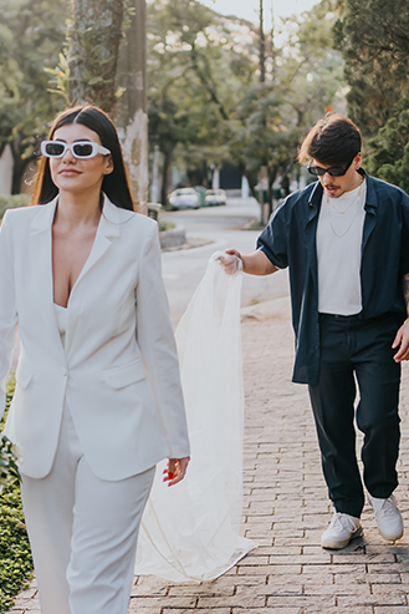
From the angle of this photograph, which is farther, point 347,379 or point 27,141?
point 27,141

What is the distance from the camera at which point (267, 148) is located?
45.3m

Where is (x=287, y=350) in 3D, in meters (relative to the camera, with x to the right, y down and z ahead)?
(0.89, 0.47, 12.94)

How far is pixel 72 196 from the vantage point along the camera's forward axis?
370cm

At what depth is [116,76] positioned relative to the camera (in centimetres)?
825

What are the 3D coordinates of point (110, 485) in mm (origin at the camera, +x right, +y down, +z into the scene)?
(-277, 522, 3532)

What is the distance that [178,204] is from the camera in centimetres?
7903

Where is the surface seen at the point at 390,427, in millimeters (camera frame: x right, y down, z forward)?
(869, 562, 5621)

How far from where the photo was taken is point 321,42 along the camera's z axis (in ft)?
126

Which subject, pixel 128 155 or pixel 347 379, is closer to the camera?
pixel 347 379

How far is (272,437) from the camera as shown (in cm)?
848

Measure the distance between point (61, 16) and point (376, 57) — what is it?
2995 cm

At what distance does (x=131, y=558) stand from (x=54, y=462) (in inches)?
14.7

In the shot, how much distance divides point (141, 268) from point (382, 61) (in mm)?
7950

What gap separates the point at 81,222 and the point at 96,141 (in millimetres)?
255

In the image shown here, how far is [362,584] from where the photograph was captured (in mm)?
5158

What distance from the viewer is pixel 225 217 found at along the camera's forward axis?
6249cm

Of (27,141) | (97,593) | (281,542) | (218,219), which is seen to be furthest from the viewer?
(218,219)

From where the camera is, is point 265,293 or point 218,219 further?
point 218,219

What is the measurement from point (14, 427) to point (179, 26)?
149 feet

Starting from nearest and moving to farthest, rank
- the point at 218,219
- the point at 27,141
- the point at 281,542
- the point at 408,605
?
the point at 408,605, the point at 281,542, the point at 27,141, the point at 218,219

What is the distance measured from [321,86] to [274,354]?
3914 centimetres

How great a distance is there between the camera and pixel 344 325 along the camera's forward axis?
18.2ft
